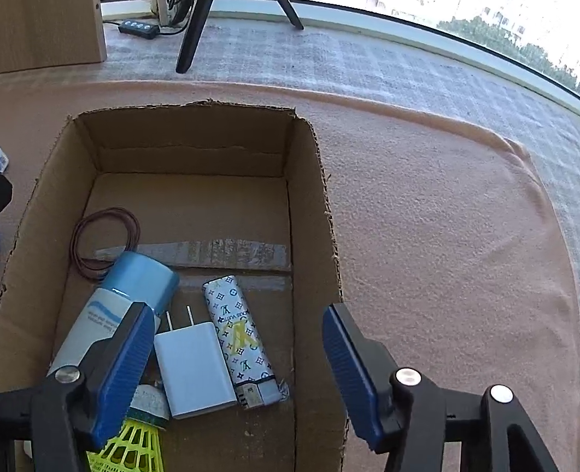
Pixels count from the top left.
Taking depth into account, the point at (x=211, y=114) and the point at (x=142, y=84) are 15.7 centimetres apart.
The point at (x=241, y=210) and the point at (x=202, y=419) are 14.3 centimetres apart.
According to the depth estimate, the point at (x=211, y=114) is 21.0 centimetres from the camera.
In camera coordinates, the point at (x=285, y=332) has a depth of 20.3 centimetres.
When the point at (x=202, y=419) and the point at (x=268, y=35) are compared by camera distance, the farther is the point at (x=268, y=35).
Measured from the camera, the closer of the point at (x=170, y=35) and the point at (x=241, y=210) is the point at (x=241, y=210).
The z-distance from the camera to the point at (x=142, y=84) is 30.2 centimetres.
